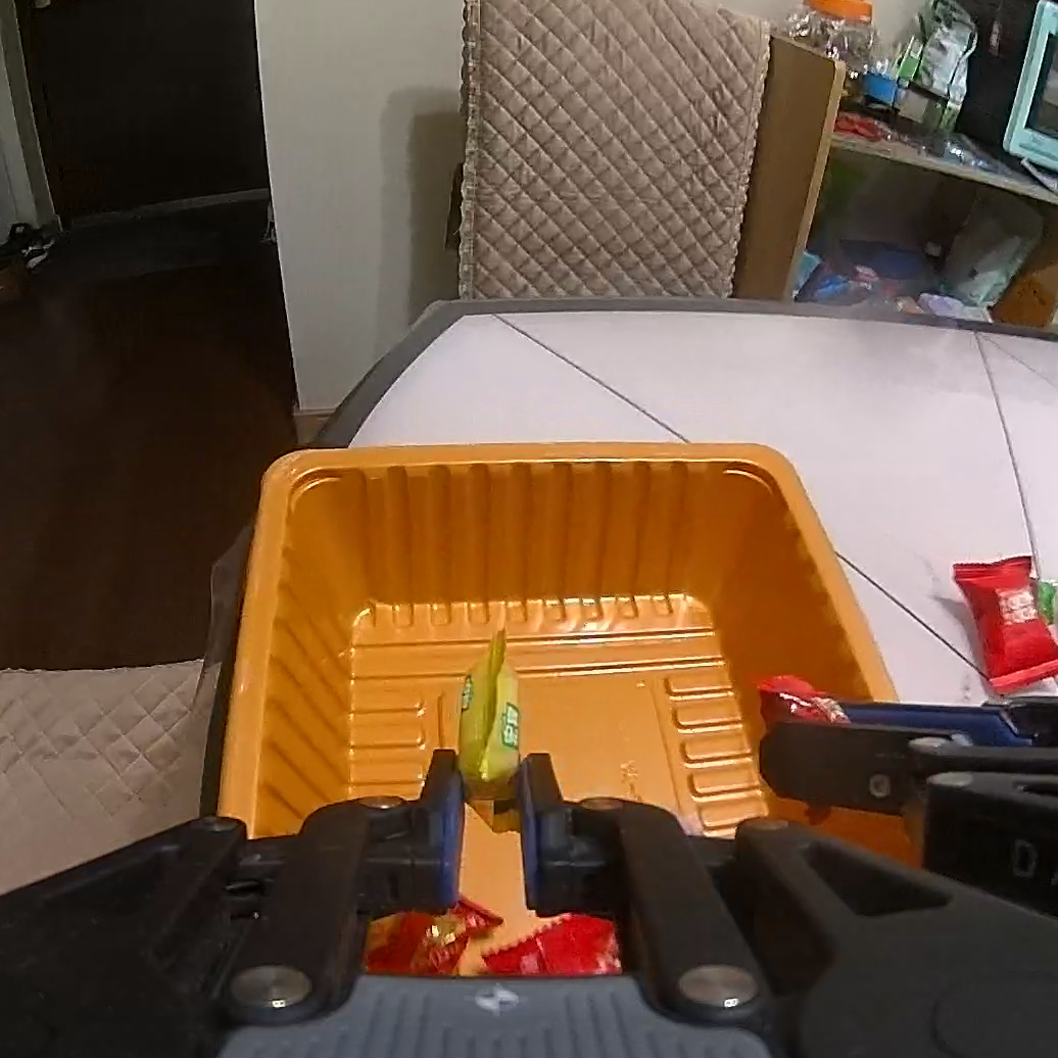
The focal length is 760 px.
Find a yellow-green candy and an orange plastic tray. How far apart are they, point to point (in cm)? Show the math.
Yellow-green candy: at (490, 719), depth: about 14.5 cm
Orange plastic tray: at (311, 632), depth: about 27.6 cm
Gap across the image: about 6.7 cm
Depth gap = 27.6 - 14.5 = 13.1 cm
Straight-line distance = sqrt(gap across the image^2 + depth gap^2) = sqrt(6.7^2 + 13.1^2) = 14.7 cm
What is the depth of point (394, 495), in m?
0.300
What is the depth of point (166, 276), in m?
2.084
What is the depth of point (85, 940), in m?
0.061
